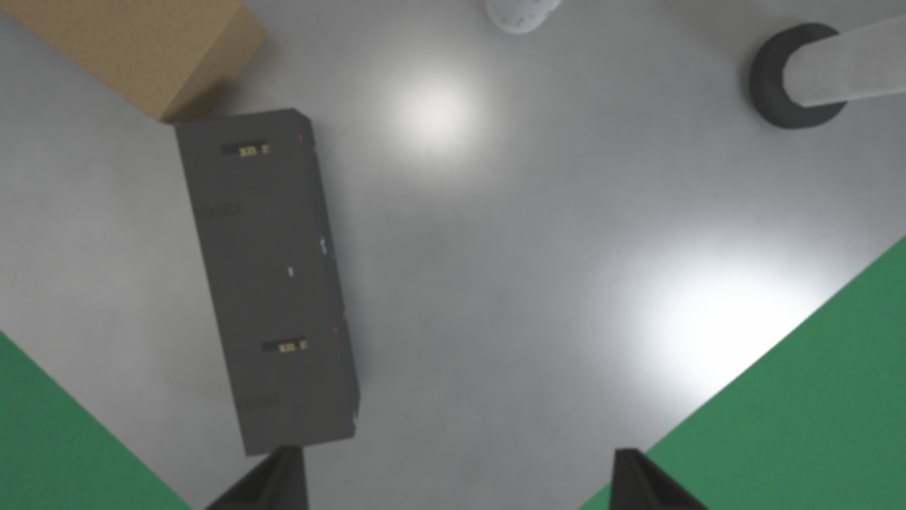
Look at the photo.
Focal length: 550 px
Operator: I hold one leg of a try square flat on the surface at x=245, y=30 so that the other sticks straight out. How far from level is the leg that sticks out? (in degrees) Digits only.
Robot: 0
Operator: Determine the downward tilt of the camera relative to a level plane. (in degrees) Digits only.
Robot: 80
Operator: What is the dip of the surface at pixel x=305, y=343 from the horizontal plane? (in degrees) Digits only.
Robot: 0
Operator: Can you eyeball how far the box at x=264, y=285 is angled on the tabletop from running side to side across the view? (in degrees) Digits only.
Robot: 82
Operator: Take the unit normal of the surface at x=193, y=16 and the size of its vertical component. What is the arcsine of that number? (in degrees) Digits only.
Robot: 90
